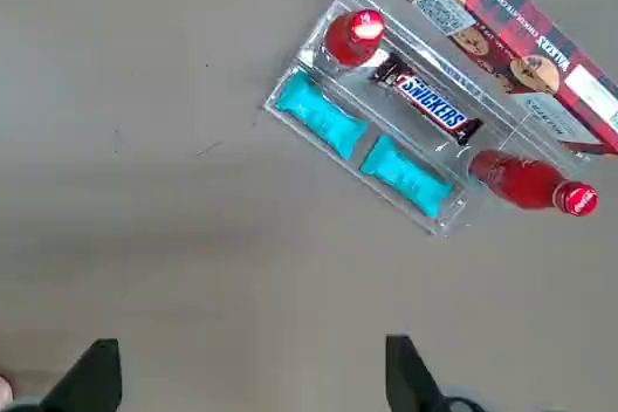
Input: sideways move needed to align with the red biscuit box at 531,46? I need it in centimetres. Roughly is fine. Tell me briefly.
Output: Probably 22cm right.
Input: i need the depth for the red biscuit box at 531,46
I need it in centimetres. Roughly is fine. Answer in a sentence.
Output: The camera is 38cm from the red biscuit box at 531,46.
